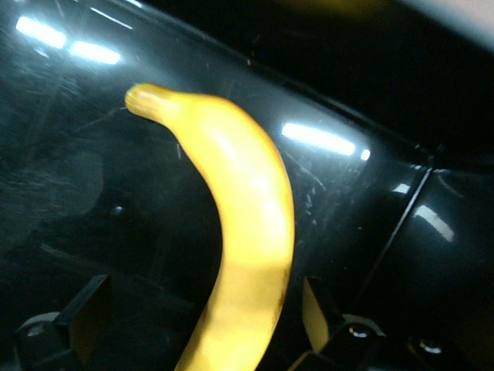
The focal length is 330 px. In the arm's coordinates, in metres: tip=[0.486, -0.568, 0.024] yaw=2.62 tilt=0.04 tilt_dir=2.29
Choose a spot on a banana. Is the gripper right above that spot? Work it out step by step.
Banana: at (231, 151)
Going straight down, the gripper lands at: (207, 295)
Gap right in the picture ≈ 0.012 m
Gap up in the picture ≈ 0.073 m
Picture right, in the arm's axes = (cos(yaw), sin(yaw)) = (cos(2.62), sin(2.62)) = (-0.867, 0.498)
Picture up, in the arm's axes = (-sin(yaw), cos(yaw)) = (-0.498, -0.867)
Move = gap right × picture right + gap up × picture up = 0.012 × (-0.867, 0.498) + 0.073 × (-0.498, -0.867) = (-0.047, -0.057) m
Target = tip + move = (0.486, -0.568) + (-0.047, -0.057) = (0.439, -0.625) m
Length of the move = √((-0.047)² + (-0.057)²) = 0.074 m
Lined up (within 0.02 m)? 0.074 ≥ 0.02, so no
